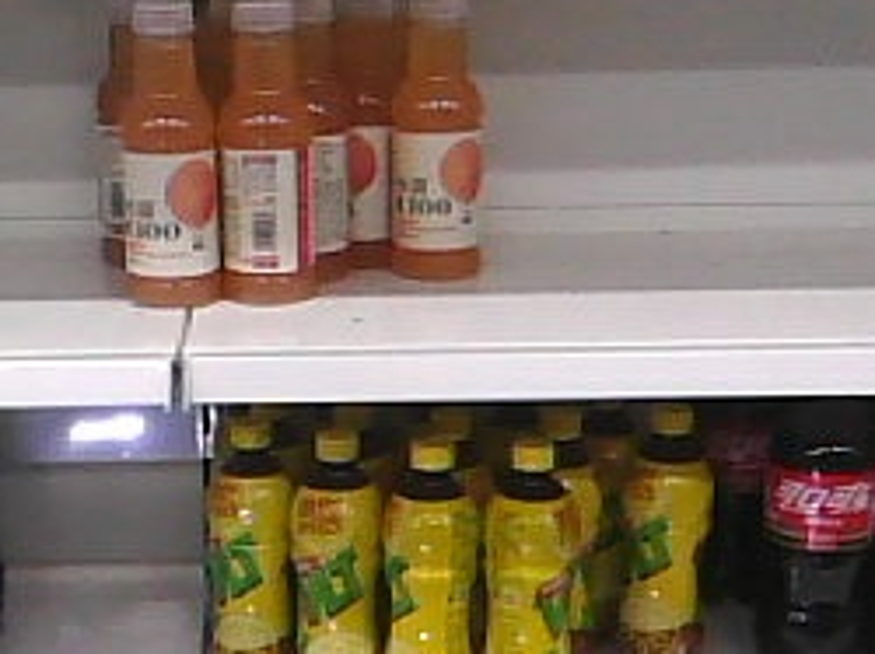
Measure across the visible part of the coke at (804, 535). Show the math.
Actual span ≈ 7.3 cm
Opposite edges: (766, 533), (870, 541)
Span in the image = √((870 − 766)² + (541 − 533)²) = 104 px
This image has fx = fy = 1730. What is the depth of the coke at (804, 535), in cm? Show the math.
Distance from the camera = focal length × actual span / span in the image = 1730 × 7.3 / 104 = 121.4 cm
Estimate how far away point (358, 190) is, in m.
1.241
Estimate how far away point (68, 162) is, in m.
1.362
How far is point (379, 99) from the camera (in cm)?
123.0
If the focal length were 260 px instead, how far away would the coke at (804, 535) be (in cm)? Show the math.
Distance from the camera = focal length × actual span / span in the image = 260 × 7.3 / 104 = 18.2 cm
